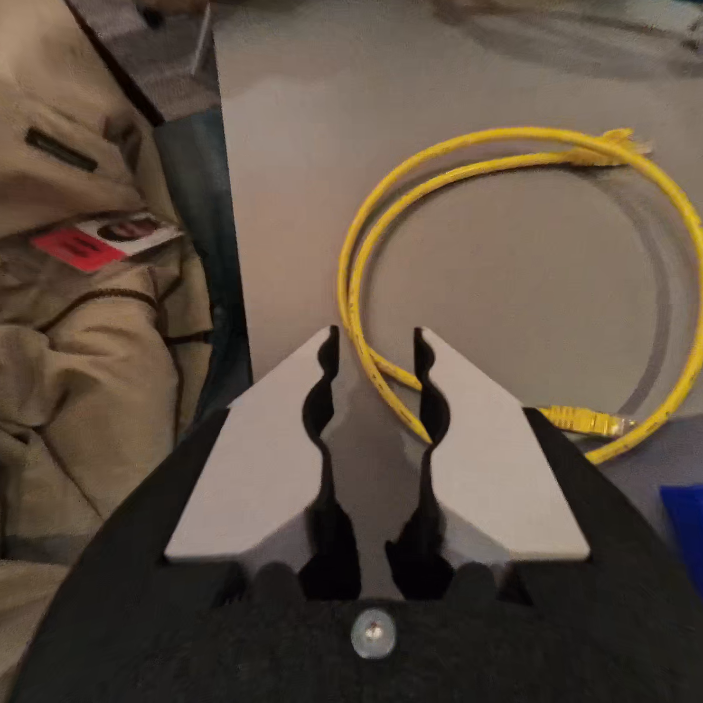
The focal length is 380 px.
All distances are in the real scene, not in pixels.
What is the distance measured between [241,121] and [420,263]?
161 millimetres

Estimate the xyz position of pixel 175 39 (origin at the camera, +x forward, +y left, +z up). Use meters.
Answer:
(1.294, 0.538, 0.970)

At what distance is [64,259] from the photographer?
286 mm

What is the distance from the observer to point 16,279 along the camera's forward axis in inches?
10.98

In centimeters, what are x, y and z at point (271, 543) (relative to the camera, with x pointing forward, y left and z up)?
(6.5, 1.3, -3.3)

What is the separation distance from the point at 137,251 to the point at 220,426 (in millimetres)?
268

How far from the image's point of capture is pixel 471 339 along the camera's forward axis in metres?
0.205

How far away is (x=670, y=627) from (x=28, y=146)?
1.182ft

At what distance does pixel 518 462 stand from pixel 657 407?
0.155m

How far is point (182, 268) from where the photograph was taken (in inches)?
13.53

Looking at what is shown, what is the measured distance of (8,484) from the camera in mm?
254

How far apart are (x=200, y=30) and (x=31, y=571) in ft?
5.043

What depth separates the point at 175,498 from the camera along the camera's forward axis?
0.241 feet

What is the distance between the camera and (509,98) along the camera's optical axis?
0.234m

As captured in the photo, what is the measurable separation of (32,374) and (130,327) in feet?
0.198

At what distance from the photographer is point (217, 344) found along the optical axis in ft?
1.094

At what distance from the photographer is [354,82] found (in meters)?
0.260

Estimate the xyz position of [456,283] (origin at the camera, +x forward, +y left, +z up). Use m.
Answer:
(0.214, -0.060, 0.038)
